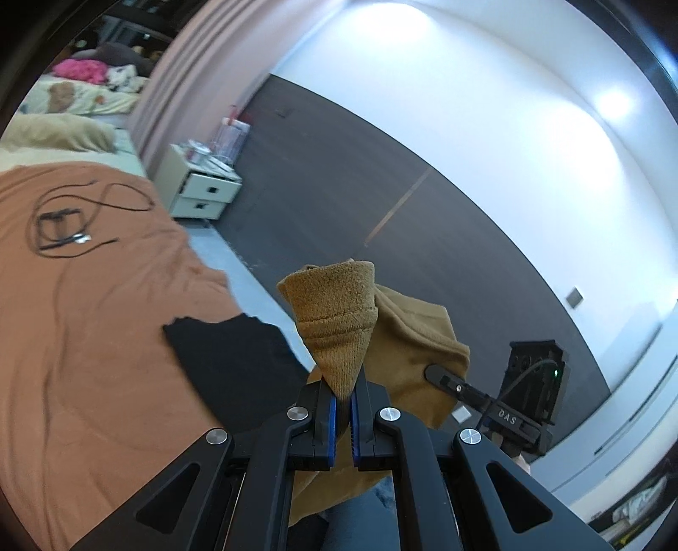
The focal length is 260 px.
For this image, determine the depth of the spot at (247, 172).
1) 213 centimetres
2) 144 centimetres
2) 144 centimetres
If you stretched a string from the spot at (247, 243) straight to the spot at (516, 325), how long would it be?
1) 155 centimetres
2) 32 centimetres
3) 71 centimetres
1) 155 centimetres
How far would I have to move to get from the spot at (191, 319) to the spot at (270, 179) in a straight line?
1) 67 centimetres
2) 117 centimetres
2) 117 centimetres
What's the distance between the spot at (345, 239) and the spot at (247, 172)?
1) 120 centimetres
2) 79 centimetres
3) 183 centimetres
2) 79 centimetres
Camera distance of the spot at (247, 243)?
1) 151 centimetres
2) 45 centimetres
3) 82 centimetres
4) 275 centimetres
1) 151 centimetres
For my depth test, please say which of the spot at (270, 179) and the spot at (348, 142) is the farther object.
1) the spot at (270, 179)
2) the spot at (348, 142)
1) the spot at (270, 179)
